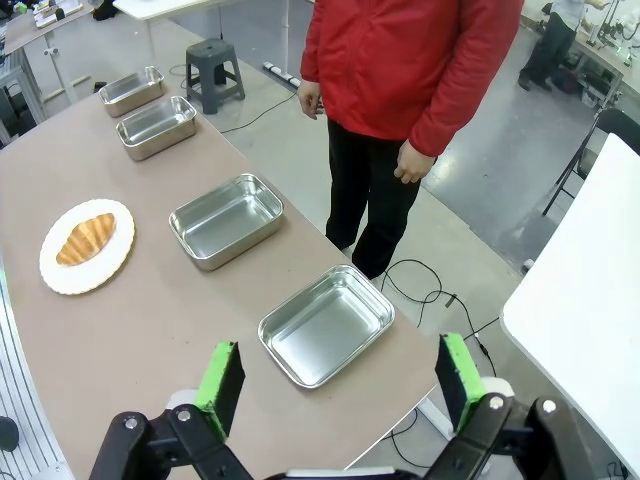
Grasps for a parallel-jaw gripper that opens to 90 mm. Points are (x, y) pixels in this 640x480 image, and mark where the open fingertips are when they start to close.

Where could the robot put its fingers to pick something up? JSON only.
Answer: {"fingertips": [[361, 331], [384, 352]]}

